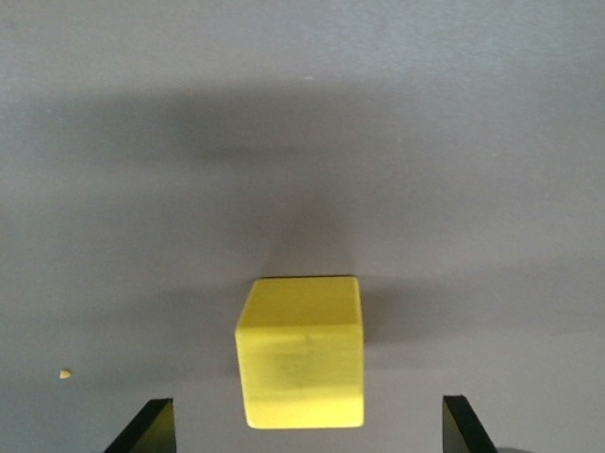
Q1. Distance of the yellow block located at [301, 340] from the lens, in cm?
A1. 17.3 cm

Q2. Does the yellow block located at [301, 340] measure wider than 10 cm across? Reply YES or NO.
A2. NO

